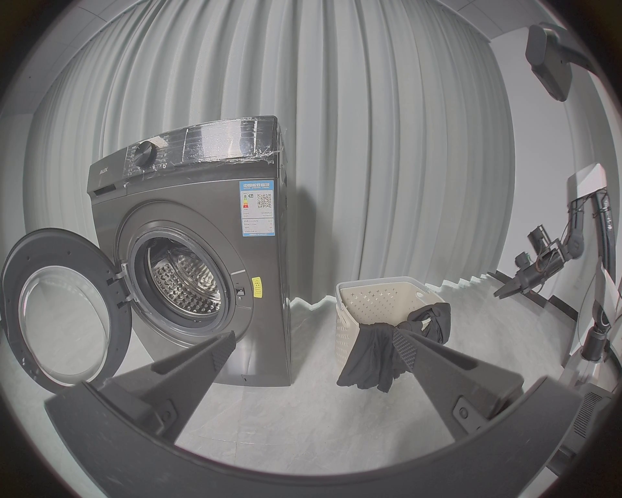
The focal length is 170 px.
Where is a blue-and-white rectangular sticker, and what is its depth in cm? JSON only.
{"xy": [256, 192], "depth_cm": 30.7}
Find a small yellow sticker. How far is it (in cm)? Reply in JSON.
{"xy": [258, 291], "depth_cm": 37.6}
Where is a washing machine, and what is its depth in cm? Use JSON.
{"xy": [189, 206], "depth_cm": 30.1}
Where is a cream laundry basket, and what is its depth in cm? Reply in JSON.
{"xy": [379, 300], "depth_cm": 70.7}
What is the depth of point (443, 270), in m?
1.126
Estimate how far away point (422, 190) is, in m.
0.899
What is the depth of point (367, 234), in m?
0.994
